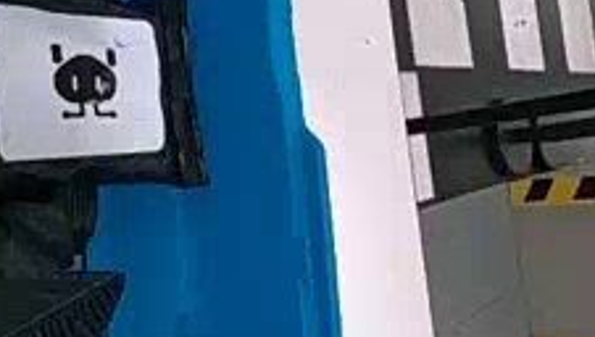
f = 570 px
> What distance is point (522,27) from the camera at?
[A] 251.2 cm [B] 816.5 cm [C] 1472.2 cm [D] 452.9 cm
[A]
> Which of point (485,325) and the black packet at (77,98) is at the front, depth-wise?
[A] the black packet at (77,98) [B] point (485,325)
[A]
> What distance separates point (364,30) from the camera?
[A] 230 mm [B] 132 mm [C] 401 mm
[C]
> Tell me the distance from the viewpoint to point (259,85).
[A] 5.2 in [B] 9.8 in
[B]
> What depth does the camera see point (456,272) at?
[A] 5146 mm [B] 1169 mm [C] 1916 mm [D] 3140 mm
[C]
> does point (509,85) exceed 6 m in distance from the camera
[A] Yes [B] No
[B]
